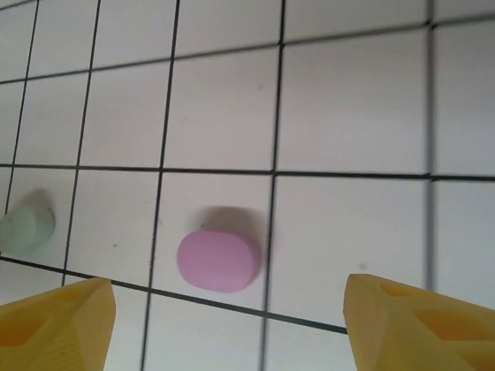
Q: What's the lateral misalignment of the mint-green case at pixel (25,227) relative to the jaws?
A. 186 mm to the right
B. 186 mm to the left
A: B.
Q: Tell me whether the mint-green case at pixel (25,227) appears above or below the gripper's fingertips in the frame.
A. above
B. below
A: A.
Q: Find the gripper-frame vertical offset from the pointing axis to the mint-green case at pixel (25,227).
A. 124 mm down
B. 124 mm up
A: A.
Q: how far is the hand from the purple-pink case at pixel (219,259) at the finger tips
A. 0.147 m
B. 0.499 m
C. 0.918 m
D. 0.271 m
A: A.
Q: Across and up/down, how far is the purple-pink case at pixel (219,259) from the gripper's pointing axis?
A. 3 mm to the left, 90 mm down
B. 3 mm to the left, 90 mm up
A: A.
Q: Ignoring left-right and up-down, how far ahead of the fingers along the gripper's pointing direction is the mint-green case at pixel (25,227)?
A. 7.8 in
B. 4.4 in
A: A.
